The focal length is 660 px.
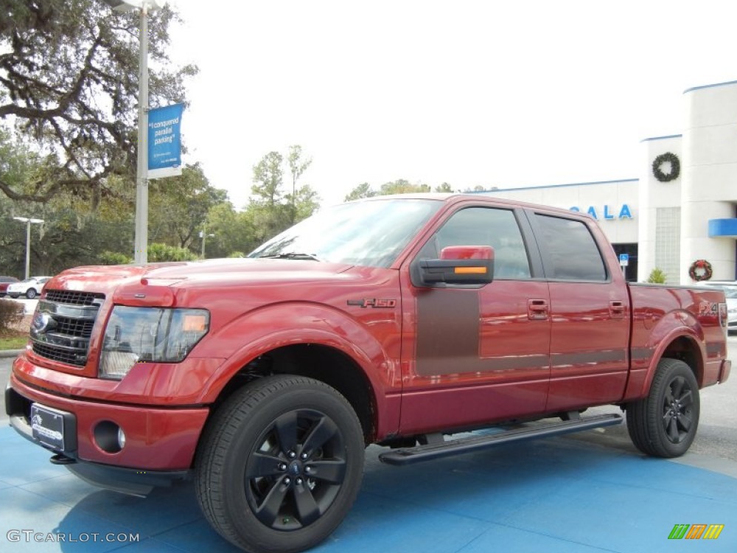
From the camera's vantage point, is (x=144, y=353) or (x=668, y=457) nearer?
(x=144, y=353)

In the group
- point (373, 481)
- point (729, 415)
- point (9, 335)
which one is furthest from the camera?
point (9, 335)

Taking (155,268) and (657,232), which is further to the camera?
(657,232)

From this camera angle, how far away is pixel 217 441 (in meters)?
2.94

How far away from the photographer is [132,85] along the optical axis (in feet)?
55.0

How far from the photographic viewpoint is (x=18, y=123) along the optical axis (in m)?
18.0

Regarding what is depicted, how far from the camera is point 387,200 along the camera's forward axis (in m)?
4.44

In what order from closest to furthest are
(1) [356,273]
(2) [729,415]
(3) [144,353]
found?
(3) [144,353] < (1) [356,273] < (2) [729,415]

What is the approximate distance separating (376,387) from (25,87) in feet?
54.4

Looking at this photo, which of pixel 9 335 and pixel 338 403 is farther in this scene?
pixel 9 335

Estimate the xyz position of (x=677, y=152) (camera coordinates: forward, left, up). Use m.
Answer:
(33.12, -15.46, 6.17)

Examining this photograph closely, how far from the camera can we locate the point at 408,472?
4819 millimetres

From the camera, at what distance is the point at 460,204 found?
4204mm

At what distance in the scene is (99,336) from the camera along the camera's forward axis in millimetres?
3033

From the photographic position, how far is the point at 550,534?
3594 millimetres

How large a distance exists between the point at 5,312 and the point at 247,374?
12704 millimetres

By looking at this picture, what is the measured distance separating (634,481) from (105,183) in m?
17.4

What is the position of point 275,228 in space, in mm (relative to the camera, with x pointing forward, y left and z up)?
(58290, 8215, 4255)

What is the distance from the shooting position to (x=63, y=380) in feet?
10.2

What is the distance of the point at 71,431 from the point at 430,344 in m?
1.85

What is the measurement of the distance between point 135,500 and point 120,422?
1.38 metres

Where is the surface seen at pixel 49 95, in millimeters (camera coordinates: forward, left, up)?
(16867, 8135, 4618)

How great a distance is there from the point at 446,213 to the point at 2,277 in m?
46.0
